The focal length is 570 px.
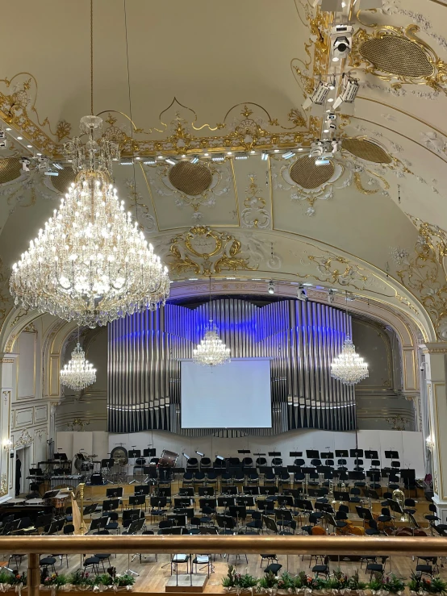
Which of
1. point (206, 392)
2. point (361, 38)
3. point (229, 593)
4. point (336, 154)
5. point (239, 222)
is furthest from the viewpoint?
point (206, 392)

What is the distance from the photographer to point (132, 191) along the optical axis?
10.7 metres

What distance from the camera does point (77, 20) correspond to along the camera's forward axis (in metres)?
6.02

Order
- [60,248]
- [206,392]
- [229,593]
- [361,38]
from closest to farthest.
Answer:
[229,593]
[361,38]
[60,248]
[206,392]

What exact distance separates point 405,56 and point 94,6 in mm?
3148

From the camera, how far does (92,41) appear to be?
629 cm

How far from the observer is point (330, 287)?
44.0 feet

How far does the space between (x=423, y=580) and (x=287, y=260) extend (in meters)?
7.50

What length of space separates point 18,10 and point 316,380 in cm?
1637

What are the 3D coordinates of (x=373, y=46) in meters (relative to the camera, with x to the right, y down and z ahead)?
(1.40, -2.35, 5.32)

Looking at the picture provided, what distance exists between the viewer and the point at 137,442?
812 inches

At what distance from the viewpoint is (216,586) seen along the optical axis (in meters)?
6.61

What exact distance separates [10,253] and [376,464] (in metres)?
12.0

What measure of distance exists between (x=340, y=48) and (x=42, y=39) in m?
3.34

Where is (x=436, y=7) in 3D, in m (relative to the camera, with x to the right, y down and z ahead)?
(1.65, -2.24, 4.40)

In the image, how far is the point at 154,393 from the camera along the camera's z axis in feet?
66.7

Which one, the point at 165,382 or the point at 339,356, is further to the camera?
the point at 165,382

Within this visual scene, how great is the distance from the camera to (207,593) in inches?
131

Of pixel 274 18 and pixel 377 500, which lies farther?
pixel 377 500

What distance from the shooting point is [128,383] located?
67.2ft

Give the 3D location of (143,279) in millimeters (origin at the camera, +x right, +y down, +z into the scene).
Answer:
(-936, -216, 6645)

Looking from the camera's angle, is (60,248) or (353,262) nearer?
(60,248)

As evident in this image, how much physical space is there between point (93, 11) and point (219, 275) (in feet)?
26.0
